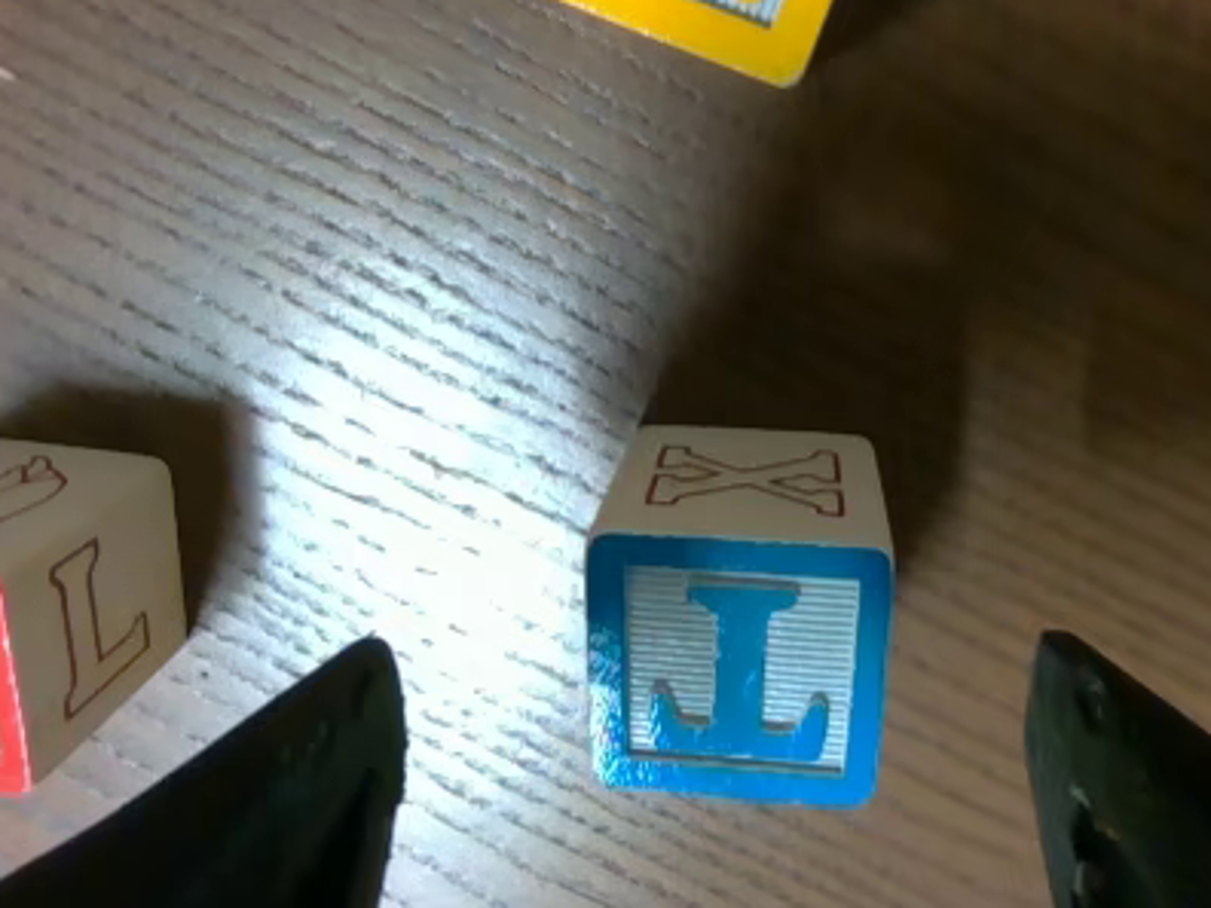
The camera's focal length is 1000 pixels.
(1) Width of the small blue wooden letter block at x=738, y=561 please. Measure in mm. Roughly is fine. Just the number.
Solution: 29
